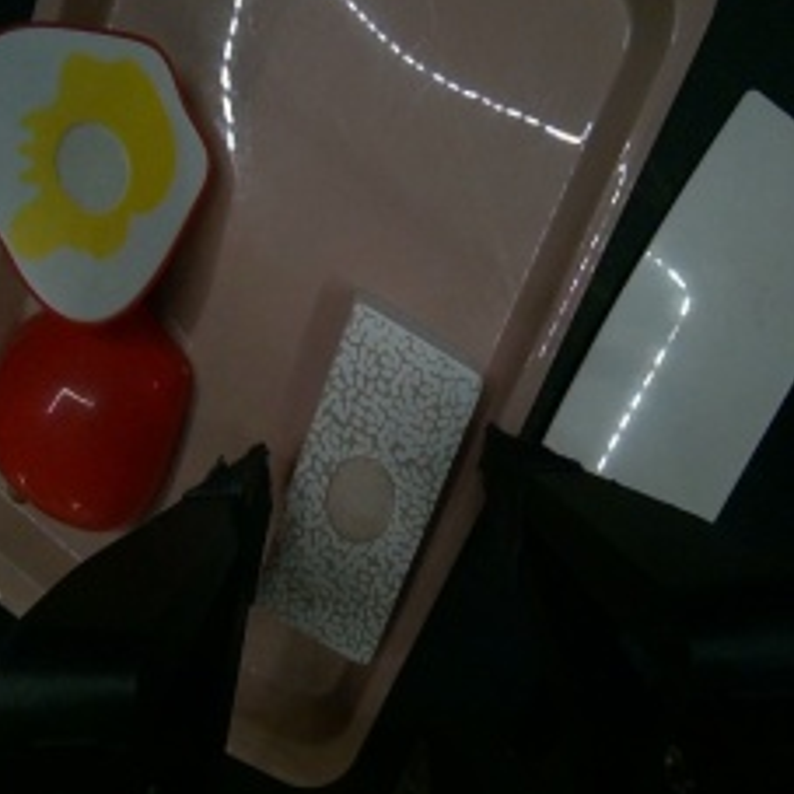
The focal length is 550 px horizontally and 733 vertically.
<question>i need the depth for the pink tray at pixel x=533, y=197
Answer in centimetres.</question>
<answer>I'd say 16.2 centimetres.</answer>
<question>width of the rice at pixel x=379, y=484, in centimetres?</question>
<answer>That'd be about 3.9 centimetres.</answer>
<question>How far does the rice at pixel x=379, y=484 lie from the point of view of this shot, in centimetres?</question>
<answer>15.7 centimetres or so.</answer>
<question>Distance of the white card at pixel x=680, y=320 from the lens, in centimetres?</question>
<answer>16.4 centimetres from the camera.</answer>
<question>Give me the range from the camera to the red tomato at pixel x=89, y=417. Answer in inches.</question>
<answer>Maybe 6.1 inches.</answer>
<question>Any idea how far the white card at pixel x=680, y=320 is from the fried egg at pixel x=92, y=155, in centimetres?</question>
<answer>Looks like 17.2 centimetres.</answer>
